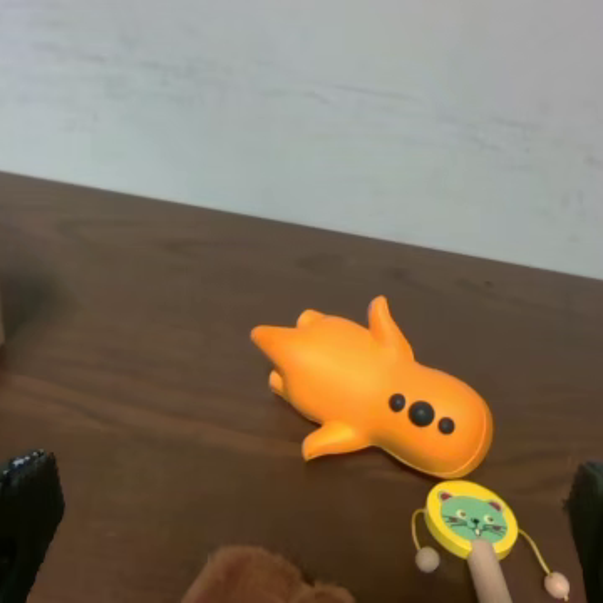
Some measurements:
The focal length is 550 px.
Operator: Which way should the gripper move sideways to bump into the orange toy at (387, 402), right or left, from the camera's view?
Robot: right
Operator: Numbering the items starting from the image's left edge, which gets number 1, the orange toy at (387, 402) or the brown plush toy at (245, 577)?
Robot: the brown plush toy
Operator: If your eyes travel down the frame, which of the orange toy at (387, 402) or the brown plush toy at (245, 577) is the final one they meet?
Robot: the brown plush toy
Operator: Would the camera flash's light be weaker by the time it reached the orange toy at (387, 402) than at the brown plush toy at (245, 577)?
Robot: yes
